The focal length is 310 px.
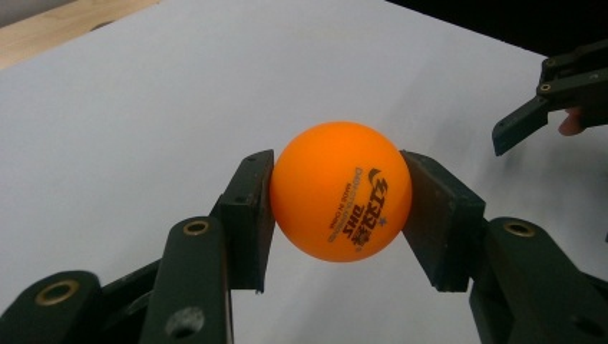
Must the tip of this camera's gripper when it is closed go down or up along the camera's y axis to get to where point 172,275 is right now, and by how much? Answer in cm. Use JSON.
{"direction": "down", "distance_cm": 1.7}

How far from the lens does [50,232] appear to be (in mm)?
178

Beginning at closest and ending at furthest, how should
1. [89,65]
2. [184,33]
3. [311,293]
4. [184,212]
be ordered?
[311,293]
[184,212]
[89,65]
[184,33]

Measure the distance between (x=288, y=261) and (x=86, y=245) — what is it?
0.115 m

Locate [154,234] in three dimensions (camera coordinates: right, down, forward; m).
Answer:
(-0.089, 0.037, 0.184)

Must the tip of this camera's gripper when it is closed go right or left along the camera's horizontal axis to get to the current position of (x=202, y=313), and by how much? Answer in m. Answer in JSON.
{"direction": "left", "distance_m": 0.026}

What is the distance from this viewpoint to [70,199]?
0.630 ft

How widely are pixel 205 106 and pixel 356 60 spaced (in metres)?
0.159

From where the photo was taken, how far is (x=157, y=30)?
0.312 metres

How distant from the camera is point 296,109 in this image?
26.3 cm

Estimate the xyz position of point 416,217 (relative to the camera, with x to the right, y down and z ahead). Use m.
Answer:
(0.032, 0.013, 0.089)

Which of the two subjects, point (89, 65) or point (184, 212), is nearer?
point (184, 212)

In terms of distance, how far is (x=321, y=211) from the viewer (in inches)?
3.16

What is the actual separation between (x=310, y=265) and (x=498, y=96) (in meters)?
0.257

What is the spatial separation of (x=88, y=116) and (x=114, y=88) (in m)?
0.035

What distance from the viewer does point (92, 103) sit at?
0.796 feet

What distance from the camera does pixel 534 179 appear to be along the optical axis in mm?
242

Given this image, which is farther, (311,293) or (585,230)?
(585,230)

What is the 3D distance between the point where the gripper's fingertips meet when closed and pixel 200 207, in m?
0.117

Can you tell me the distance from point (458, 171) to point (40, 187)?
0.289 metres

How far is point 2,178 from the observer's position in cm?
19.6

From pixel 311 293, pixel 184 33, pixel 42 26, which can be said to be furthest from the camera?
pixel 42 26

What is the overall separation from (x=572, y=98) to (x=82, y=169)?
1.045ft

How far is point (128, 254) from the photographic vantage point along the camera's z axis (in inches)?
6.90

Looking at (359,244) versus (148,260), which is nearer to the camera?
(359,244)

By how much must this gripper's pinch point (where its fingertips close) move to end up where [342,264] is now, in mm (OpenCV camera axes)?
(13, 53, 73)

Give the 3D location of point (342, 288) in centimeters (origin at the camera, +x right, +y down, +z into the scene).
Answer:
(2.1, 6.6, 17.6)
